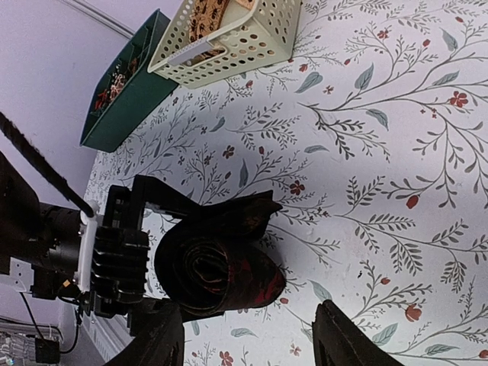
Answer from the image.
Robot, how far forward along the gripper's pointing direction is the basket located at (256, 37) from your fingertips? Answer in a sentence.
Along the tool axis, the basket located at (256, 37) sits beyond the tool tip by 23.1 cm.
Sideways move to line up with the basket located at (256, 37), please. Answer in a sentence.
Taken left-right from the claw, the basket located at (256, 37) is located 1.2 cm right.
